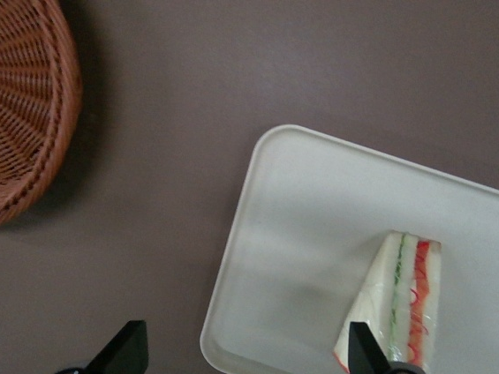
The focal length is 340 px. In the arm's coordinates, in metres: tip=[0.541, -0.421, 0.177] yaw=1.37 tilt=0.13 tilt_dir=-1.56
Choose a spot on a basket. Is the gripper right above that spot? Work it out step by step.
Basket: pixel (35, 68)
Going straight down, the gripper lands at: (285, 236)
Gap right in the image ≈ -0.228 m
Gap up in the image ≈ 0.159 m
Image right, in the arm's axes = (cos(yaw), sin(yaw)) = (cos(1.37), sin(1.37)) = (0.199, 0.980)
Image up, in the arm's axes = (-sin(yaw), cos(yaw)) = (-0.980, 0.199)
Move = gap right × image right + gap up × image up = -0.228 × (0.199, 0.980) + 0.159 × (-0.980, 0.199) = (-0.201, -0.192) m
New position = tip + move = (0.541, -0.421) + (-0.201, -0.192) = (0.340, -0.613) m
Distance to move = √((-0.201)² + (-0.192)²) = 0.278 m
Lined up (within 0.02 m)? 0.278 ≥ 0.02, so no
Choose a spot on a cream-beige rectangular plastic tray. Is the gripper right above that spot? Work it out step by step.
Cream-beige rectangular plastic tray: pixel (323, 198)
Going straight down, the gripper lands at: (285, 236)
Gap right in the image ≈ 0.036 m
Gap up in the image ≈ 0.038 m
Image right, in the arm's axes = (cos(yaw), sin(yaw)) = (cos(1.37), sin(1.37)) = (0.199, 0.980)
Image up, in the arm's axes = (-sin(yaw), cos(yaw)) = (-0.980, 0.199)
Move = gap right × image right + gap up × image up = 0.036 × (0.199, 0.980) + 0.038 × (-0.980, 0.199) = (-0.030, 0.043) m
New position = tip + move = (0.541, -0.421) + (-0.030, 0.043) = (0.511, -0.378) m
Distance to move = √((-0.030)² + 0.043²) = 0.052 m
Lined up (within 0.02 m)? 0.052 ≥ 0.02, so no
